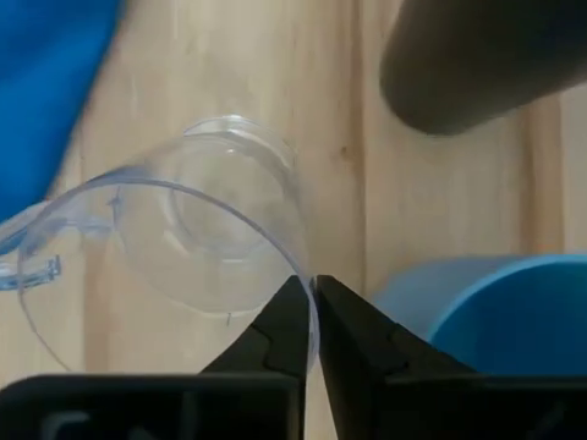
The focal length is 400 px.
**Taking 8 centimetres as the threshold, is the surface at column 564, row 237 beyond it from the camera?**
Yes.

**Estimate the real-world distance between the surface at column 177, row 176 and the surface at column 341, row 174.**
Approximately 7.8 centimetres.

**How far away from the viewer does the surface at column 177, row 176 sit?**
Approximately 18.8 centimetres.

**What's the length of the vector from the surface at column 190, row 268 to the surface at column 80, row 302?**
Approximately 5.9 centimetres.

